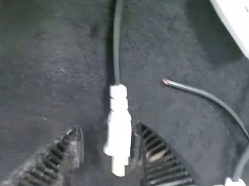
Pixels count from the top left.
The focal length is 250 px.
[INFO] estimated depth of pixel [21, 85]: 139 millimetres
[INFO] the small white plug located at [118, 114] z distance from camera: 150 millimetres
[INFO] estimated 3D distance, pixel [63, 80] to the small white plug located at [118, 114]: 38 millimetres
